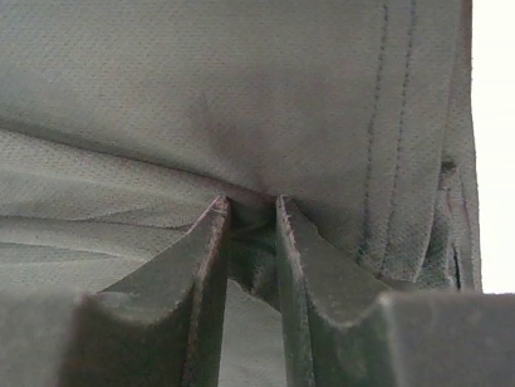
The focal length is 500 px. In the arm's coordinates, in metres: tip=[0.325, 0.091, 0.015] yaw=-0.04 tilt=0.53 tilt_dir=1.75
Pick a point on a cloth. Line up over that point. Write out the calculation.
Cloth: pixel (83, 68)
Going straight down, the gripper lands at: (257, 194)
Error right in the picture ≈ -0.053 m
Error up in the picture ≈ 0.039 m
Picture right, in the arm's axes = (cos(yaw), sin(yaw)) = (cos(-0.04), sin(-0.04)) = (0.999, -0.040)
Picture up, in the arm's axes = (-sin(yaw), cos(yaw)) = (0.040, 0.999)
Move = error right × picture right + error up × picture up = -0.053 × (0.999, -0.040) + 0.039 × (0.040, 0.999) = (-0.051, 0.041) m
New position = tip + move = (0.325, 0.091) + (-0.051, 0.041) = (0.274, 0.132) m
Length of the move = √((-0.051)² + 0.041²) = 0.065 m
Lined up before moving (within 0.02 m)? 0.065 ≥ 0.02, so no
